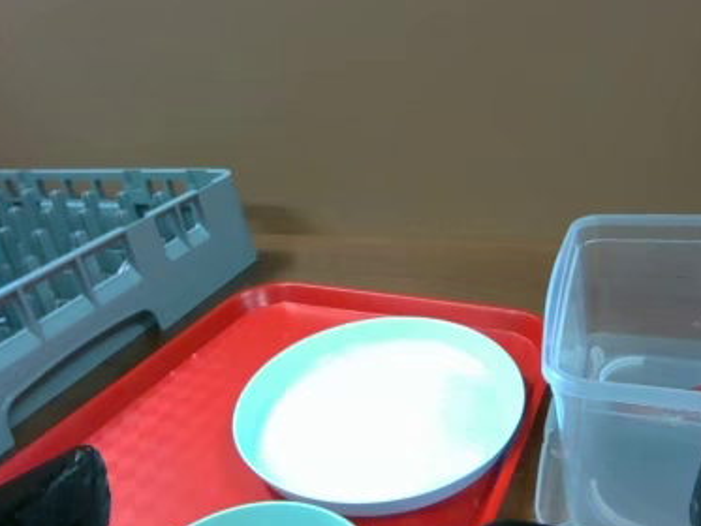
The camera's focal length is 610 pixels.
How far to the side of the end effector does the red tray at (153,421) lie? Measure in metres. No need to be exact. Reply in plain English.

0.17 m left or so.

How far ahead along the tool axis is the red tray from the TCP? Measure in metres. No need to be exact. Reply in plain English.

0.26 m or so.

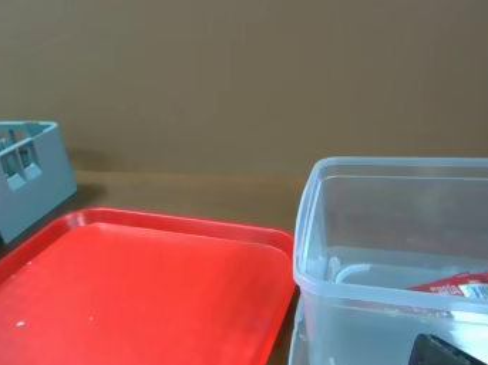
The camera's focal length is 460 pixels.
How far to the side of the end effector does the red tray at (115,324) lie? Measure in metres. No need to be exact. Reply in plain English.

0.06 m left or so.

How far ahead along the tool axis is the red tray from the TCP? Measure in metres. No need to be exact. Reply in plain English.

0.23 m or so.

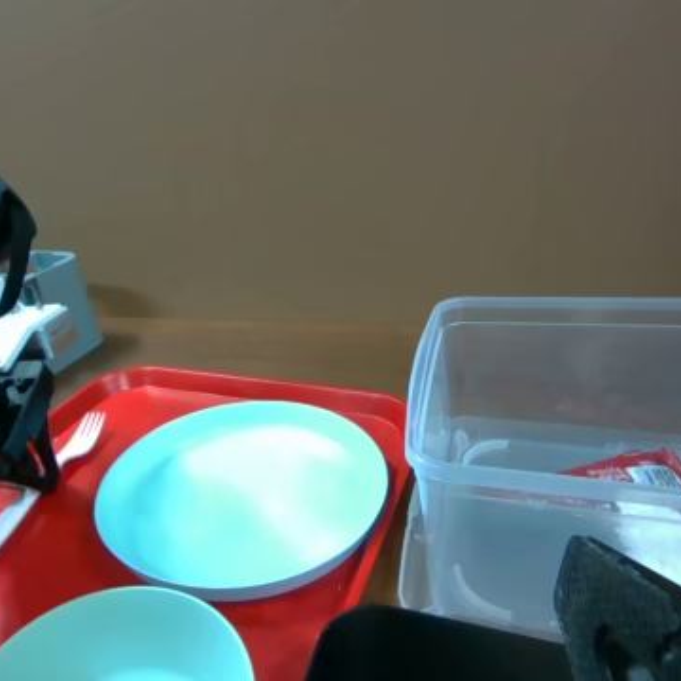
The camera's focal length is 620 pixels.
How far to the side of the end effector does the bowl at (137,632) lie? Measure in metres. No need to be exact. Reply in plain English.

0.06 m left or so.

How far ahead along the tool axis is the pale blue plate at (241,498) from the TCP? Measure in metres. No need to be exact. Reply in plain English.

0.25 m or so.

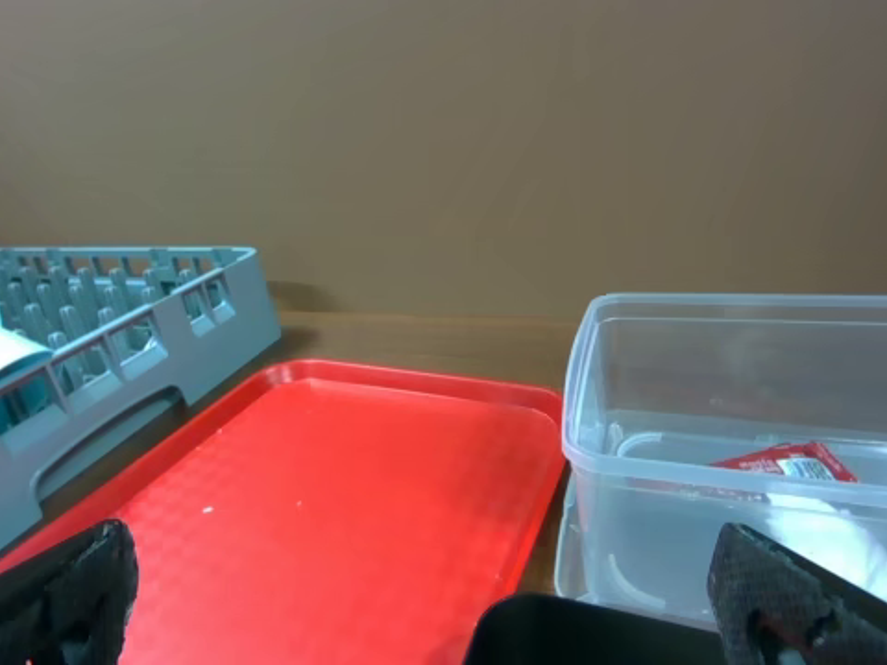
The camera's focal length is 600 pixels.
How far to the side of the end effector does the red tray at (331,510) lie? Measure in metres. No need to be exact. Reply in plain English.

0.06 m left or so.

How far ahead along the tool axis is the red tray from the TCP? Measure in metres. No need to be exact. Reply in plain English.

0.23 m or so.

